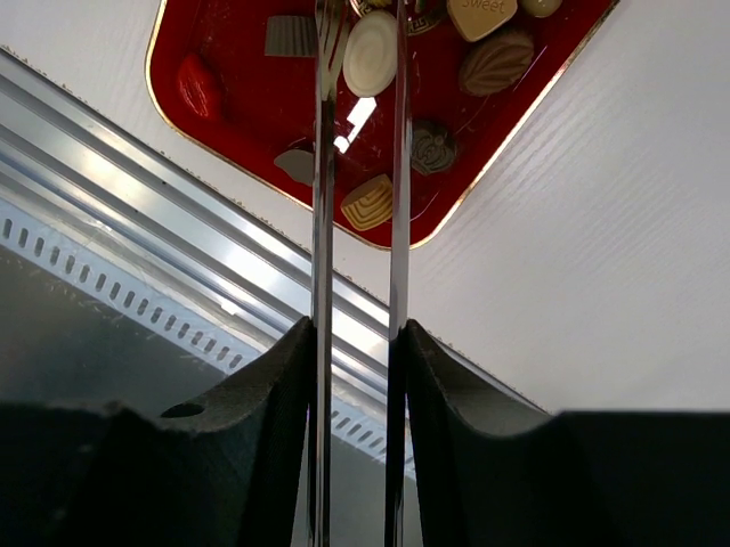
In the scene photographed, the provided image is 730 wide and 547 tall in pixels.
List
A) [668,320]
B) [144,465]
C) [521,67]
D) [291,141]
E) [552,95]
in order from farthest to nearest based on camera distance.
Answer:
[668,320]
[291,141]
[552,95]
[521,67]
[144,465]

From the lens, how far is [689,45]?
7.76 inches

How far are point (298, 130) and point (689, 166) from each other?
20.2 centimetres

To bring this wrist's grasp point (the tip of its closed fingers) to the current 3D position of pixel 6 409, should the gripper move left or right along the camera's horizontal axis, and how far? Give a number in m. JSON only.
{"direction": "left", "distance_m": 0.025}

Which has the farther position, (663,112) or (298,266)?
(298,266)

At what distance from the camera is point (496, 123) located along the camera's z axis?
216 millimetres

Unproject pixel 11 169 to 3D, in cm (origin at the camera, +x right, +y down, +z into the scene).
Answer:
(-21.9, -6.4, 27.3)

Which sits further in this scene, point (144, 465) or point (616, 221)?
point (616, 221)

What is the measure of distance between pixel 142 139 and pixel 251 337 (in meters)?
0.15

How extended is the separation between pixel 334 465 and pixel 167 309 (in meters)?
0.20

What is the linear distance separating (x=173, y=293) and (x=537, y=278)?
0.790 ft

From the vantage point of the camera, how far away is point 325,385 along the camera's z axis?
0.423 ft

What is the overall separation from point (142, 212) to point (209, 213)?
0.146 feet

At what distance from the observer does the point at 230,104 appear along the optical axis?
0.766ft

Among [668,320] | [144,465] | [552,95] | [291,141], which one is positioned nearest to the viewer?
[144,465]

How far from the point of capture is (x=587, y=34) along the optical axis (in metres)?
0.18

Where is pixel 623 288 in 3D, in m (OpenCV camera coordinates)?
(0.154, 0.010, 0.266)

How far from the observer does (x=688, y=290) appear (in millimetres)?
260

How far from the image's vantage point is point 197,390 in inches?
14.09

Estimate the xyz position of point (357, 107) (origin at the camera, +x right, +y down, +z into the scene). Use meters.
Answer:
(-0.005, -0.084, 0.227)

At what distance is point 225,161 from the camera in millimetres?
233

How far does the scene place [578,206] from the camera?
0.797 ft

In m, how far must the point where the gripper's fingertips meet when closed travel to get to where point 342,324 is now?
0.16

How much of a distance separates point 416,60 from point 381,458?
0.30 m

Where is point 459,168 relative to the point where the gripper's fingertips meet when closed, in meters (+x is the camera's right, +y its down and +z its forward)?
(0.050, -0.072, 0.081)

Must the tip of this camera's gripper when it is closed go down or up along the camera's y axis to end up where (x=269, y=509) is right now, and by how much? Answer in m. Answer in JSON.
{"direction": "down", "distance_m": 0.019}
